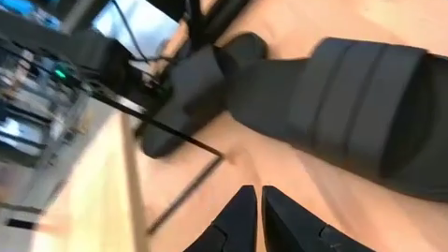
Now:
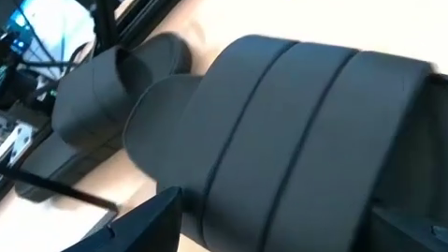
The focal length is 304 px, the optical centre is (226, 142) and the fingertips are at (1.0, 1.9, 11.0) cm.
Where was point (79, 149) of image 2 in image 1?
[192, 118]
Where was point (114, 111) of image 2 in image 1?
[217, 90]
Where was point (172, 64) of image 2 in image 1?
[256, 54]
